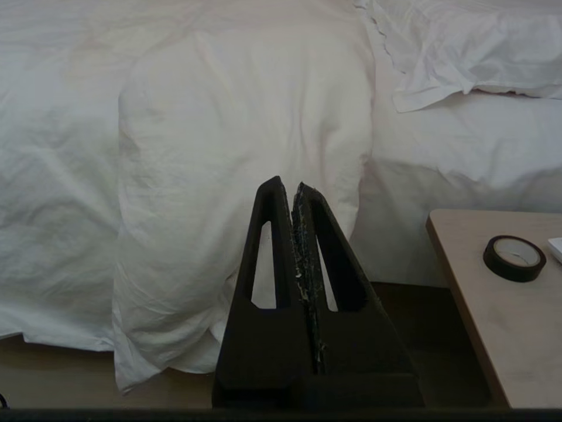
Which sits closer to the camera, point [477, 285] or point [140, 401], in this frame?
Answer:
Point [477, 285].
In terms of distance from the camera, by what margin does point [40, 142] exceed point [185, 281]? No need to be exact.
Answer:
7 cm.
Would point [34, 323] be more than 150 cm from the camera in this shot?
Answer:
No.
From the viewpoint of this shot, is point [91, 310] under 30 cm away?
Answer:
No.
How much distance separates the camera from point [106, 158]? No need to be exact.
Answer:
51 cm.
